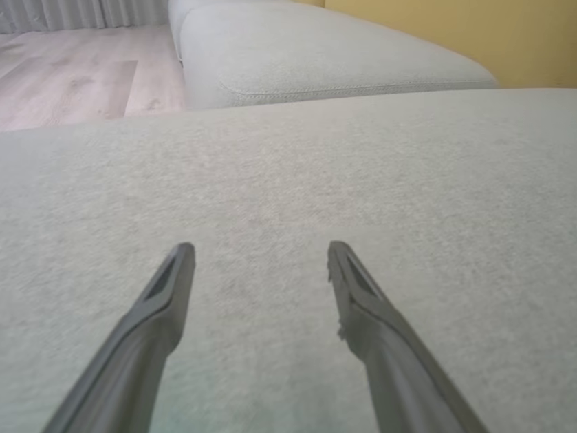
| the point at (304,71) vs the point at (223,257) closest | The point at (223,257). |
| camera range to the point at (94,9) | 2846 millimetres. |
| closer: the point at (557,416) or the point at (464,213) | The point at (557,416). |
